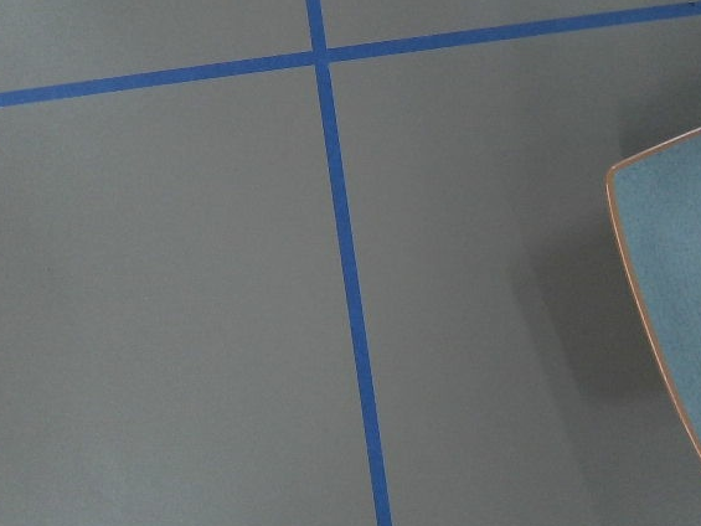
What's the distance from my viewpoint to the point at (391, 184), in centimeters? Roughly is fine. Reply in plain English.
Looks like 41 cm.
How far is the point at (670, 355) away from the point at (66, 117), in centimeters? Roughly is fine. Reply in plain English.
It comes to 43 cm.
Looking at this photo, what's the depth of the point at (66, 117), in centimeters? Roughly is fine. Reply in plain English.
I'd estimate 40 cm.
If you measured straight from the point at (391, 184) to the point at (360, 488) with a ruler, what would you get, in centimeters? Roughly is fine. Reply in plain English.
It comes to 21 cm.
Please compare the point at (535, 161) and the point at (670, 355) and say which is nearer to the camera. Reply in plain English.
That's the point at (670, 355).
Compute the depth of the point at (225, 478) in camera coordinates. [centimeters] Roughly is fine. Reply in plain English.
Roughly 40 cm.
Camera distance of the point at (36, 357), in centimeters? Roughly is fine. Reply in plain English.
It's about 40 cm away.
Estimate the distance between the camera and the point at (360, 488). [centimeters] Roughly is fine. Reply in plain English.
Looks like 40 cm.
